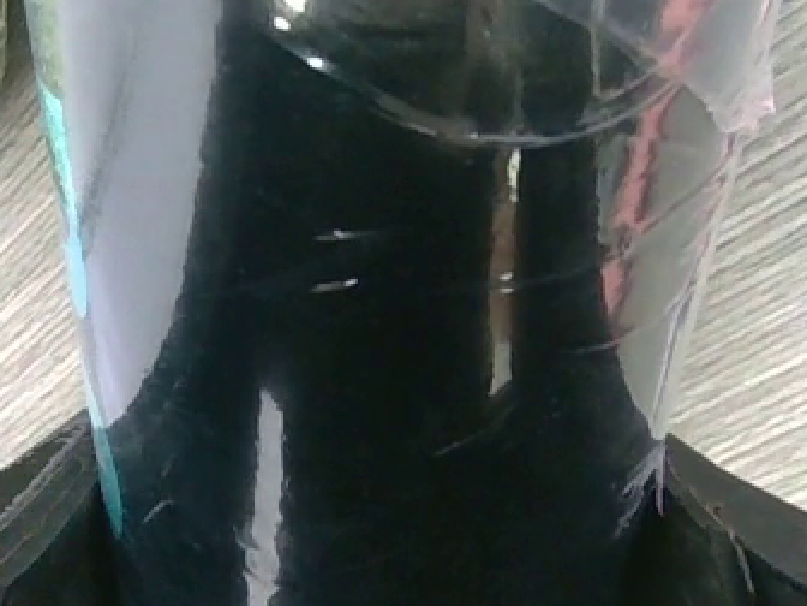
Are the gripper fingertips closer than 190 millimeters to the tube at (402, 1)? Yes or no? yes
